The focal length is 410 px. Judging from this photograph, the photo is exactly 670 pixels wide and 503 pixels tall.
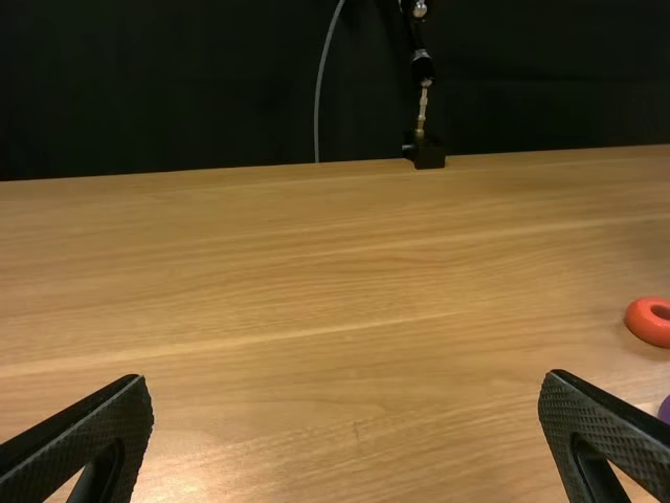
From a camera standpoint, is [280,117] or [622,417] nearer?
[622,417]

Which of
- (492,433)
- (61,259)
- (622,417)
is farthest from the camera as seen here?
(61,259)

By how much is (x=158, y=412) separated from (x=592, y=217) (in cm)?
49.5

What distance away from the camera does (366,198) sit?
1.680 ft

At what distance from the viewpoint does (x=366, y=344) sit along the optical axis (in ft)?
0.999

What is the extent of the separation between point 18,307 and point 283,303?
214 mm

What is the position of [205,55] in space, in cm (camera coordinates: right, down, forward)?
(-18.9, -27.7, 57.9)

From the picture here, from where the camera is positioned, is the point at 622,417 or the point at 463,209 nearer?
the point at 622,417

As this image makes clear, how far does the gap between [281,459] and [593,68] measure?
81.8 cm

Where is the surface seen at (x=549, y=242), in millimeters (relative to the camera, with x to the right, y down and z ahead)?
(224, -7, 433)

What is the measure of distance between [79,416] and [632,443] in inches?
3.40

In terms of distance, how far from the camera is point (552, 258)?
408 mm

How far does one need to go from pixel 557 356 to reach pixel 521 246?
0.509 ft

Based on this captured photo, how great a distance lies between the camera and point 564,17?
66.8 centimetres

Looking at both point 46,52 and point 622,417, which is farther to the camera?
point 46,52

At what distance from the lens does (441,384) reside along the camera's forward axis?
10.82 inches

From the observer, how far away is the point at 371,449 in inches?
9.23

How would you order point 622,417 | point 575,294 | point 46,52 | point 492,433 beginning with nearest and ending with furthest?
point 622,417 → point 492,433 → point 575,294 → point 46,52

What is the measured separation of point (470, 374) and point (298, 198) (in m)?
0.304

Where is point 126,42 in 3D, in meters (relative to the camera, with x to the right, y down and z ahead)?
(-0.287, -0.280, 0.549)

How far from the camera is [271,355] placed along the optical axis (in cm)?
29.2

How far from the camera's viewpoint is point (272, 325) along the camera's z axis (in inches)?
12.54

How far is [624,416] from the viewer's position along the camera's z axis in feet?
0.213
